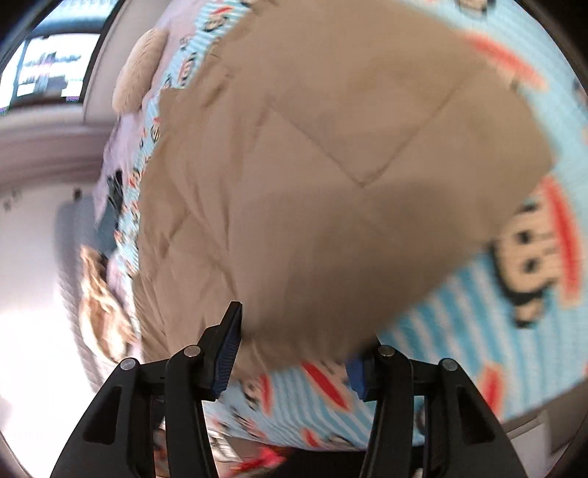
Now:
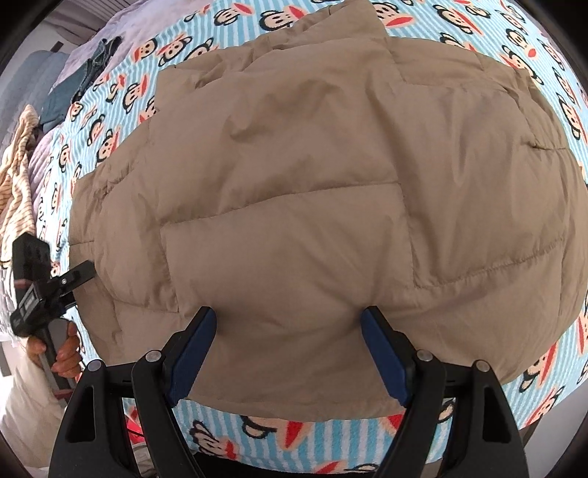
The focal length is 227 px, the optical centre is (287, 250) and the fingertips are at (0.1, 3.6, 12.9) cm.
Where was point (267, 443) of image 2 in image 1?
[260, 413]
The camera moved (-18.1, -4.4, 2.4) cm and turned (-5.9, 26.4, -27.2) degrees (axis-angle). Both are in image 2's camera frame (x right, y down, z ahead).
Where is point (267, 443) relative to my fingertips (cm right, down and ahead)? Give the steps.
Same point in image 1: (260, 413)
Lens distortion: too large to triangulate
Estimated depth ≈ 16.2 cm
Right of the camera ≈ -2.0 cm
Down from the camera ≈ 18.9 cm
Offset = (right, down, depth) − fingertips = (-2.0, 18.9, 16.2) − (0.1, 3.6, 12.9) = (-2.1, 15.3, 3.3) cm
Would the fingertips close on that exact spot? no
